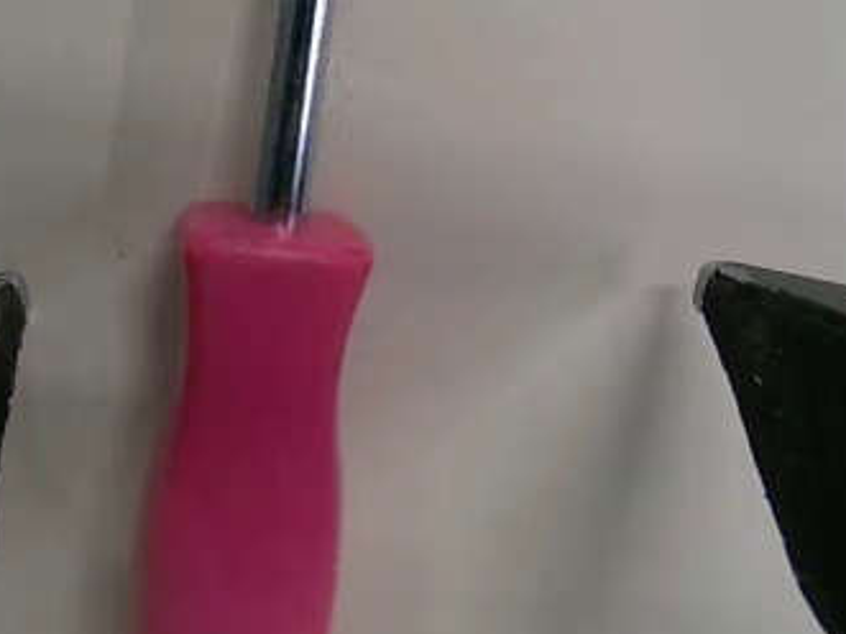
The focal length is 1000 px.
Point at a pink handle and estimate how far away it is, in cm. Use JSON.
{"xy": [246, 494], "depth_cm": 10.3}
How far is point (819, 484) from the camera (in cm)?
8.3
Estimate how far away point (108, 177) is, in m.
0.100
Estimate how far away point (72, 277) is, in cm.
10.2
